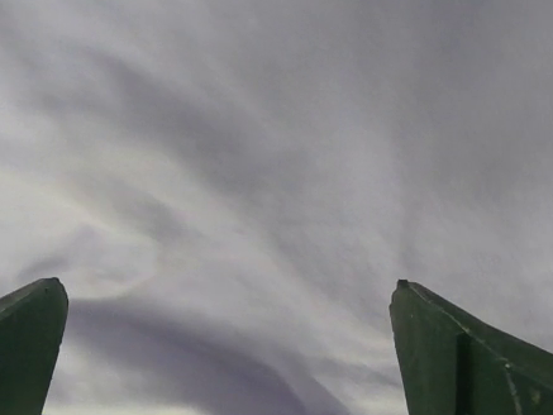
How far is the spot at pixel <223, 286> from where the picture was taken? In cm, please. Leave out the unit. 22.5
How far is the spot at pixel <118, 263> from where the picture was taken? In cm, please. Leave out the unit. 23.7
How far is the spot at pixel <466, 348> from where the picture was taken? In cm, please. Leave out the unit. 9.7
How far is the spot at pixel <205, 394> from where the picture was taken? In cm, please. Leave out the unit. 25.8
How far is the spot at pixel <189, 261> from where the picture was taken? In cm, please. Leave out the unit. 22.4
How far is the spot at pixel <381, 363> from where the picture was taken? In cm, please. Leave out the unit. 22.0
